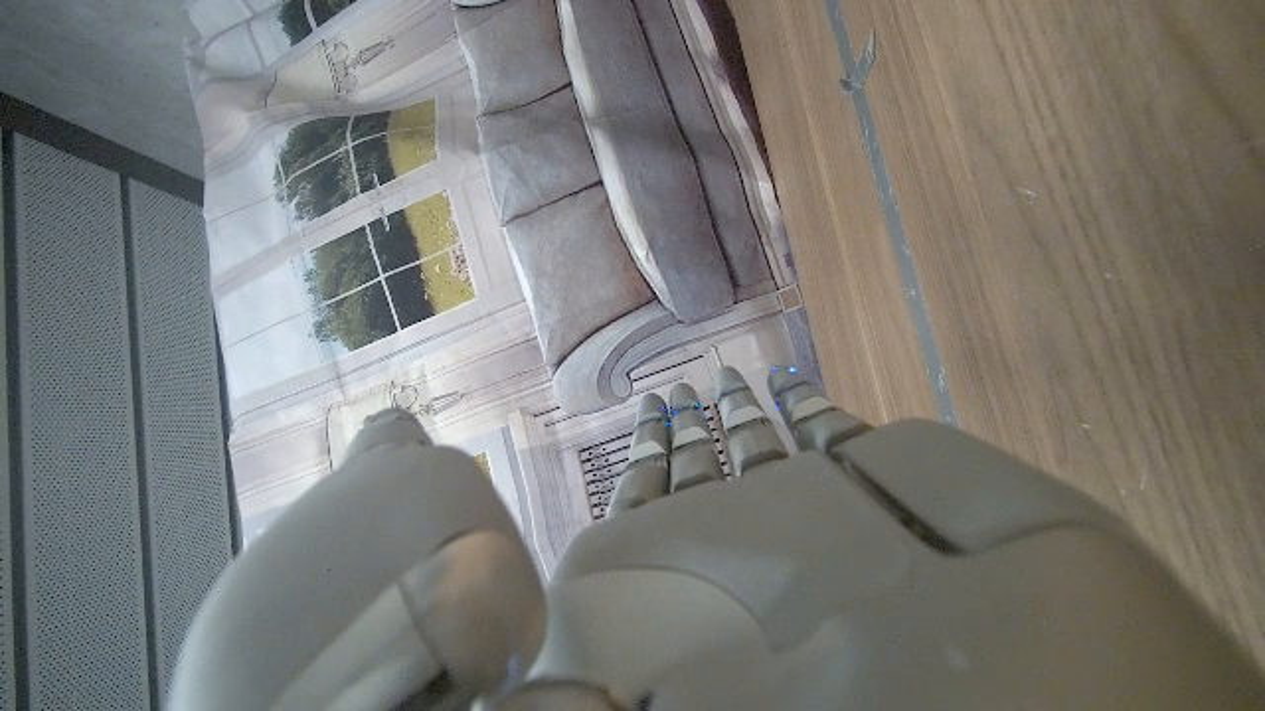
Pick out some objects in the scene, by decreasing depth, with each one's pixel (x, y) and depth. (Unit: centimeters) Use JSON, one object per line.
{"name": "printed fabric backdrop", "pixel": [335, 166], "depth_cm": 63.5}
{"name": "gray tape strip", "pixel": [852, 83], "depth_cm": 28.1}

